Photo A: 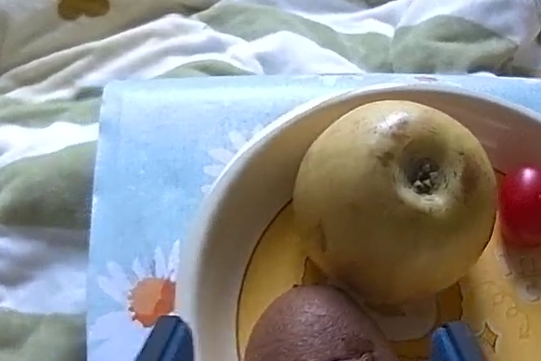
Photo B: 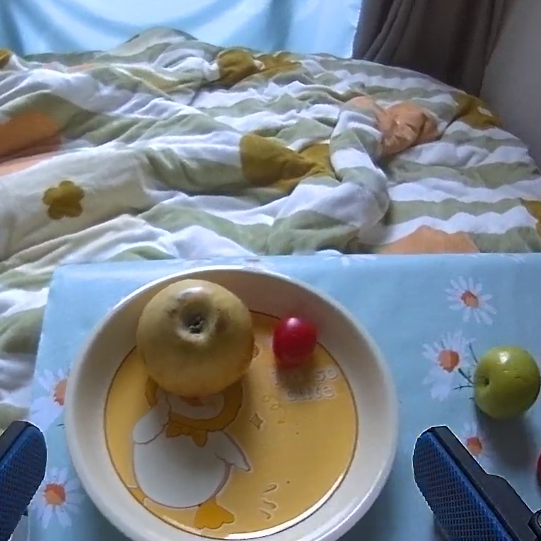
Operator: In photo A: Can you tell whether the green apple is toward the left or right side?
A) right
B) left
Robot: A
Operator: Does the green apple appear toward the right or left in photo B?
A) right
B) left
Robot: A
